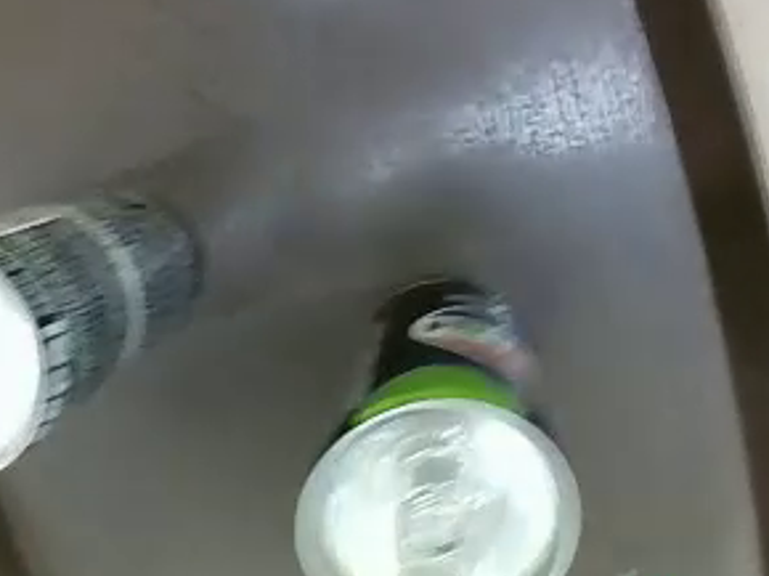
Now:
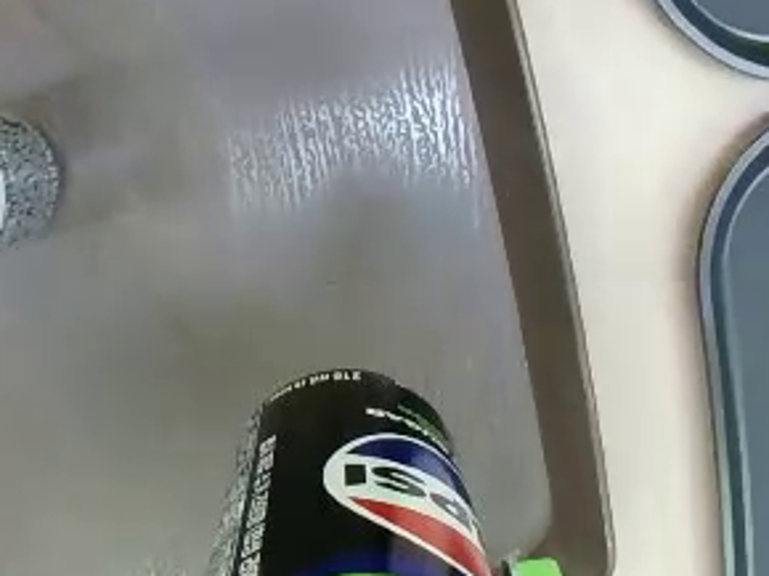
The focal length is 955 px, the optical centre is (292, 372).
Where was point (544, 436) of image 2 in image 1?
[762, 507]
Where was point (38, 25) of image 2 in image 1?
[154, 79]
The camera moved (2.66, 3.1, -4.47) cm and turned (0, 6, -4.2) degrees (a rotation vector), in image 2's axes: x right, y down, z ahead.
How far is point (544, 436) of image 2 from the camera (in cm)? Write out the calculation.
Match in image 1: (762, 507)
Lens distortion: too large to triangulate
Estimated depth ≈ 35.1 cm
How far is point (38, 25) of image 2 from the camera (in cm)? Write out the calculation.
Match in image 1: (154, 79)
Lens distortion: too large to triangulate
Estimated depth ≈ 31.9 cm
